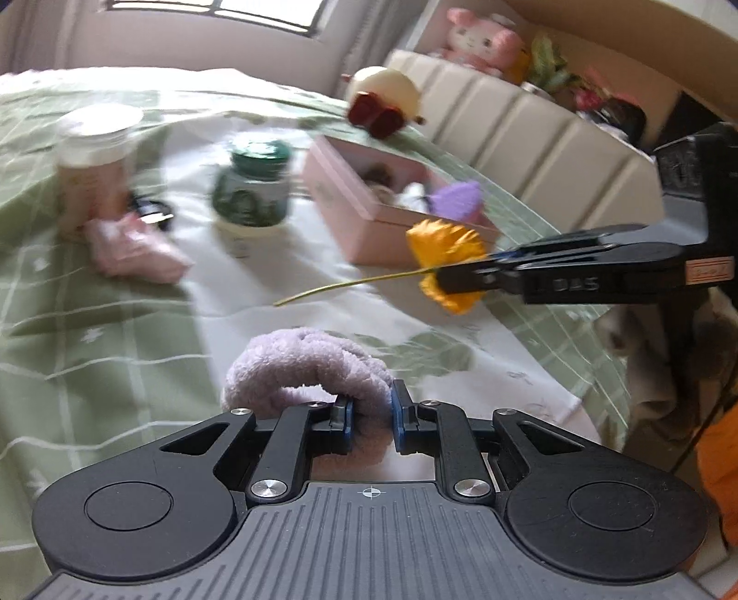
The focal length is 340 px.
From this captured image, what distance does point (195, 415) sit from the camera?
163mm

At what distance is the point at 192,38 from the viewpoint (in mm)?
1349

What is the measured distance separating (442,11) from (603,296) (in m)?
1.661

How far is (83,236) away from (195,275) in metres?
0.114

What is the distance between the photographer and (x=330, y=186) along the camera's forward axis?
0.376 m

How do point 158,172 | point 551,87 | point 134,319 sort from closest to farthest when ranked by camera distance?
point 134,319 → point 158,172 → point 551,87

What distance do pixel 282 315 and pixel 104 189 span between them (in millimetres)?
182

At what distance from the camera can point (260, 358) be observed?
127 mm

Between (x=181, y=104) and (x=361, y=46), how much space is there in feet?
5.617

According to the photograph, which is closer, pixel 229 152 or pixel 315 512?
pixel 315 512

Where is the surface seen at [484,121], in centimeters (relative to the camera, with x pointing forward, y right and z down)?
(90.0, 34.3, -55.4)

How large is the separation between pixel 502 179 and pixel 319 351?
2.984ft

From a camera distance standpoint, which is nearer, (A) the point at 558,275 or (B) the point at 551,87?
(A) the point at 558,275

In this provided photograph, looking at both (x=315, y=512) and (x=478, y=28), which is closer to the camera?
(x=315, y=512)

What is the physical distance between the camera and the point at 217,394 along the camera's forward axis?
0.181 m

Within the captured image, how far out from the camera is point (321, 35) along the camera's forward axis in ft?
5.524

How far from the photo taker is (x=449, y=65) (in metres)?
0.996

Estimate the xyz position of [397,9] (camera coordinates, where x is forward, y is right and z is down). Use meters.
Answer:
(1.575, 0.168, -1.853)

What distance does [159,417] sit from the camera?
0.495 feet

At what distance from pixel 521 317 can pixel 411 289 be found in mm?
153

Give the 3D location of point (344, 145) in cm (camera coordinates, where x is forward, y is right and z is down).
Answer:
(43.9, -3.6, -21.9)

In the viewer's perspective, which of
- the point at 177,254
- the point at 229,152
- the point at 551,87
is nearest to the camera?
the point at 177,254

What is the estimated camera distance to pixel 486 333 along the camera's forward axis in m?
0.337
